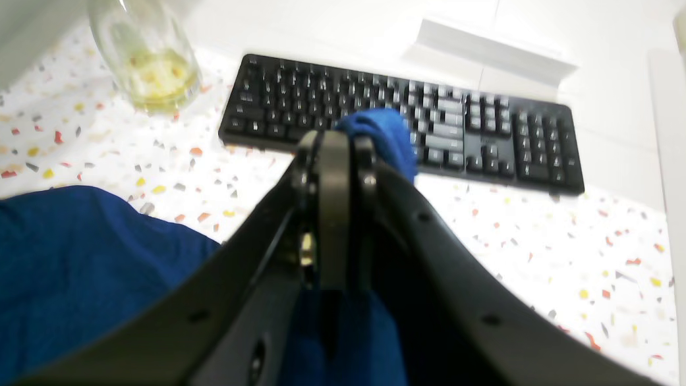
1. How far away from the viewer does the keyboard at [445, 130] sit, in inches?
Estimated at 17.7 in.
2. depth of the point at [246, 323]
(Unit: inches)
Maybe 2.4 in.
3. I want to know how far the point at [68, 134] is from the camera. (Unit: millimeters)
Around 418 mm.
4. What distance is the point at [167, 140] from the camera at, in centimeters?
I'd estimate 42.7 cm.
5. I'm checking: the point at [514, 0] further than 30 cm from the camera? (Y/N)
Y
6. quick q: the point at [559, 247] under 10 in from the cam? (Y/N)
N
